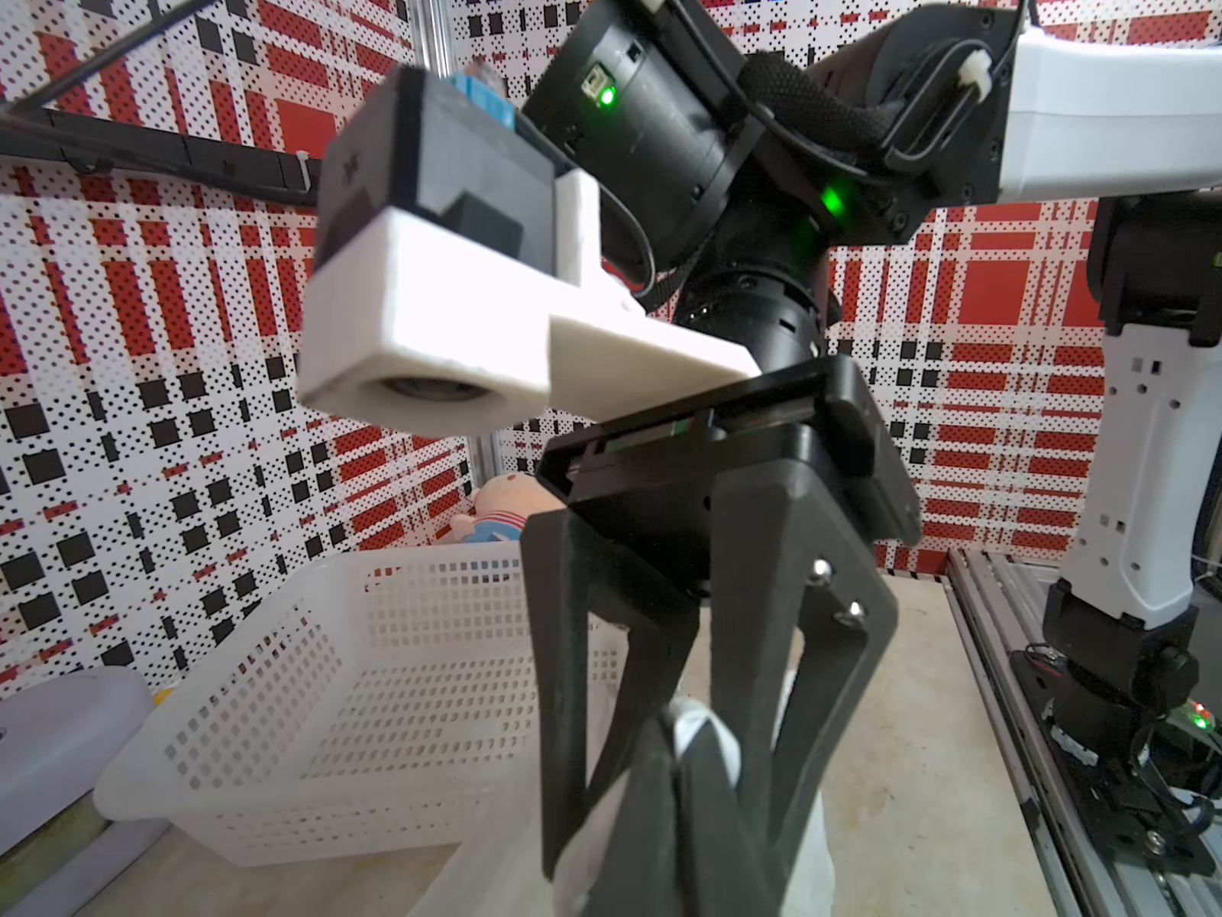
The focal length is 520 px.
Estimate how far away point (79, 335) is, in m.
0.399
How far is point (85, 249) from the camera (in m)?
0.396
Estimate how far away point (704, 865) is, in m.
0.063
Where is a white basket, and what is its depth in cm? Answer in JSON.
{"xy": [346, 690], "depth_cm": 49.3}
